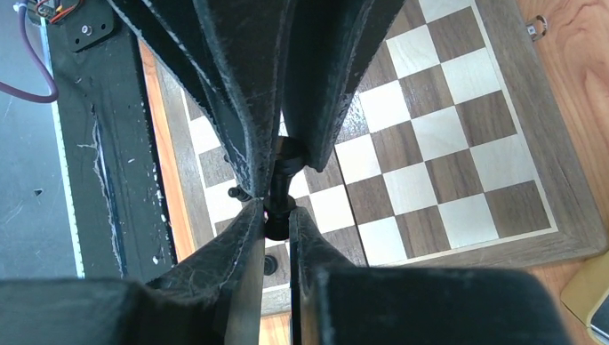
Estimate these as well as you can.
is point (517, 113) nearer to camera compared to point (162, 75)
Yes.
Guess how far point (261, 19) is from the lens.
Approx. 67 millimetres.
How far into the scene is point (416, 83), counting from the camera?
Approx. 268 millimetres.
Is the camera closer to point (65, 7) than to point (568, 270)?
No.
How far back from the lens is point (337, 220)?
Approx. 284 millimetres.
